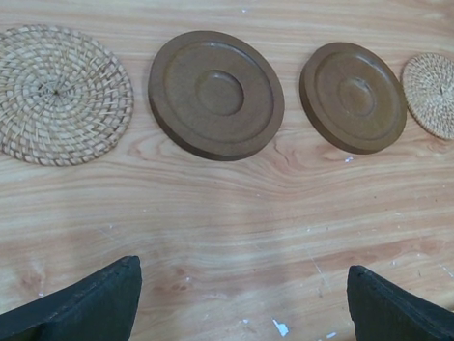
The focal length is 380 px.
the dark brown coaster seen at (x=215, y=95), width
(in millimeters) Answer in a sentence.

The span of the dark brown coaster seen at (x=215, y=95) from edge to edge is 109 millimeters.

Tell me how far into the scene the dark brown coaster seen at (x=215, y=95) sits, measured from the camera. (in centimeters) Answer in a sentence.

The camera sees the dark brown coaster seen at (x=215, y=95) at a depth of 29.7 centimeters.

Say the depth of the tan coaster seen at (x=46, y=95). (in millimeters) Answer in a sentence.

The tan coaster seen at (x=46, y=95) sits 257 millimeters from the camera.

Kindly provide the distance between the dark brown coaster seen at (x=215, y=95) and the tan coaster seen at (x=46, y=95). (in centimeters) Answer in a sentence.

A straight line from the dark brown coaster seen at (x=215, y=95) to the tan coaster seen at (x=46, y=95) would be 12.1 centimeters long.

